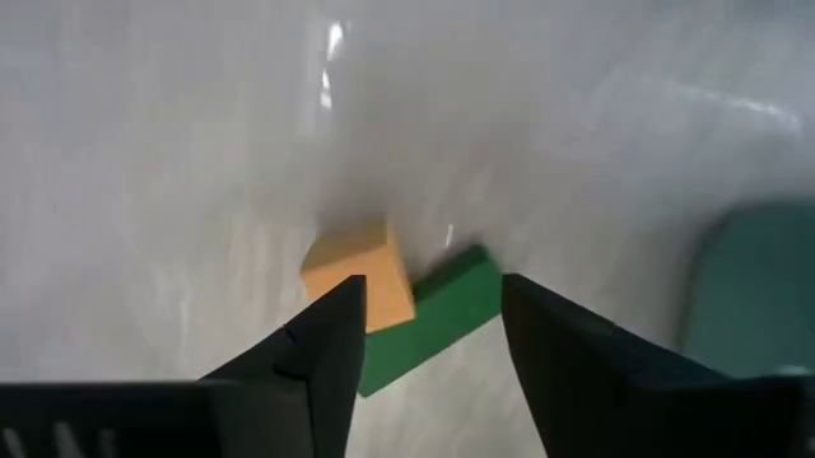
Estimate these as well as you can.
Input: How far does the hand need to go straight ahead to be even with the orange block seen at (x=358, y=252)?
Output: 0.9 in
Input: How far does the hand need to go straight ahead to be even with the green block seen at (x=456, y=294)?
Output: 1.5 in
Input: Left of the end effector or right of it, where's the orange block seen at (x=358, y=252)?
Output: left
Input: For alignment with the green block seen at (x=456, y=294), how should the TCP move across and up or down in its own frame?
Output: 0.3 in to the right / 0.9 in down
